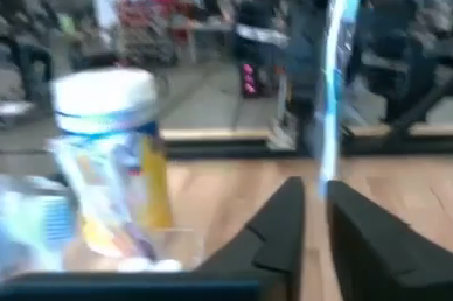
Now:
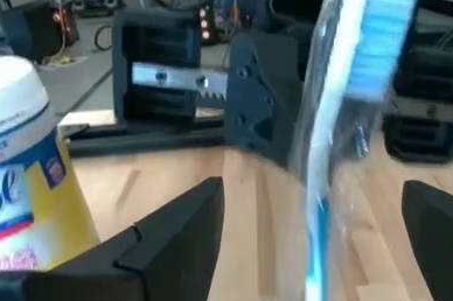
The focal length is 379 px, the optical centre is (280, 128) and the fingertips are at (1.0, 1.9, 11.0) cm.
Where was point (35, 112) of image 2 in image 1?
[150, 103]
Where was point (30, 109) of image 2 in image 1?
[148, 99]
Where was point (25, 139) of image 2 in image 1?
[144, 118]
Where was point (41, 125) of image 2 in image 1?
[153, 111]
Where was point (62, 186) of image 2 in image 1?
[158, 157]
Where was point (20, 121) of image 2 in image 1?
[143, 107]
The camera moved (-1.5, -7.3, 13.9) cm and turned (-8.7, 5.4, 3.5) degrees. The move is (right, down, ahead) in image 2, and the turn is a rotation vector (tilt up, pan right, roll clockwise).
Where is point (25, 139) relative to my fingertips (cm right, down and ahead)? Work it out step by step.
Match in image 1: (144, 118)
Lens distortion: small
Corrected for the turn = (144, 118) rotated by (8.7, -5.4, -3.5) degrees = (98, 68)
Disparity in x = 98 - 25 = 73 px
Pixels from centre = 98 - 280 = -182 px
Depth = (focal length * move right - pixels from centre * move ahead) / disparity = (379 * (-1.5) - (-182) * 13.9) / 73 = (-568.5 - (-2529.8)) / 73 = 1961.3 / 73 = 26.9 cm
Right of the camera ~ -18.3 cm
Down from the camera ~ 0.8 cm
Offset = (right, down, depth) - fingertips = (-18.3, 0.8, 26.9) - (1.0, 1.9, 11.0) = (-19.3, -1.1, 15.9) cm
Is that point where the fingertips would close? no
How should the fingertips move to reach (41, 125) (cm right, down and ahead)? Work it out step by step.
Match in image 1: (153, 111)
Lens distortion: small
Corrected for the turn = (153, 111) rotated by (8.7, -5.4, -3.5) degrees = (106, 60)
Disparity in x = 106 - 41 = 65 px
Pixels from centre = 106 - 280 = -174 px
Depth = (focal length * move right - pixels from centre * move ahead) / disparity = (379 * (-1.5) - (-174) * 13.9) / 65 = (-568.5 - (-2418.6)) / 65 = 1850.1 / 65 = 28.5 cm
Right of the camera = (x - centre x) * depth / focal length = (41 - 280) * 28.5 / 379 = -18.0 cm
Down from the camera = (y - centre y) * depth / focal length = (125 - 128) * 28.5 / 379 = -0.2 cm
Offset = (right, down, depth) - fingertips = (-18.0, -0.2, 28.5) - (1.0, 1.9, 11.0) = (-19.0, -2.1, 17.5) cm
Is that point where the fingertips would close? no
